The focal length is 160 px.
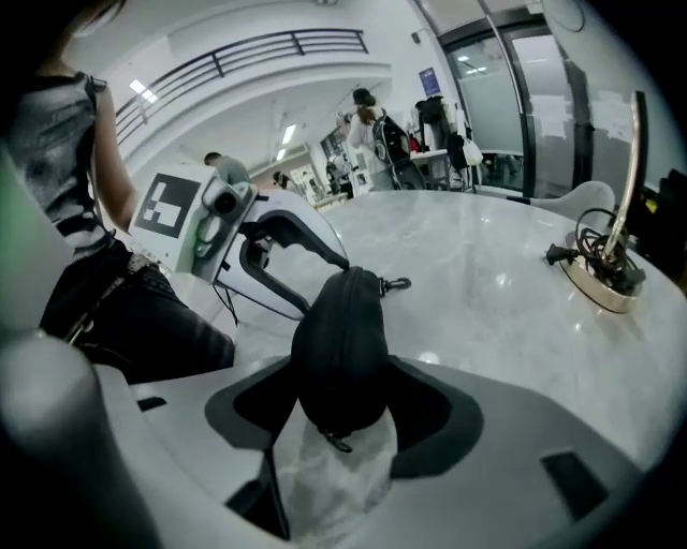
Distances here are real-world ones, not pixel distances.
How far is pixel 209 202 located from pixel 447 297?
24.9cm

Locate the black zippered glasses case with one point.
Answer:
(340,344)

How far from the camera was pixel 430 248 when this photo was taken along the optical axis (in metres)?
0.248

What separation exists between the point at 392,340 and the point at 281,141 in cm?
539.8

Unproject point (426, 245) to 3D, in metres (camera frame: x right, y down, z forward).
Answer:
(0.145, -0.059, 0.258)

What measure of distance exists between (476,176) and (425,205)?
9.747 feet

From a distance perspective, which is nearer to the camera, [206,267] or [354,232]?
[206,267]

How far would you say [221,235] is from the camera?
0.121 metres

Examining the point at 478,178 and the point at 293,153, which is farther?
the point at 293,153

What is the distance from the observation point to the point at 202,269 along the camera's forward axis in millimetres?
122

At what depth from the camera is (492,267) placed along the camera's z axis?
0.558 feet

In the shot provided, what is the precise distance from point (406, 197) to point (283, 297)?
0.545 metres

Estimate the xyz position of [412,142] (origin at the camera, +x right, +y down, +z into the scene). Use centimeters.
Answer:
(117.3, -229.9, 210.2)

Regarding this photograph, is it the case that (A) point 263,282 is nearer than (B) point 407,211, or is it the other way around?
(A) point 263,282

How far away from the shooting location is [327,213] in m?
0.680

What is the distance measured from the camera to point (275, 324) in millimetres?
242

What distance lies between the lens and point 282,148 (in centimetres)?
403.3

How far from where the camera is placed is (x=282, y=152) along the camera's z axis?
4.250m
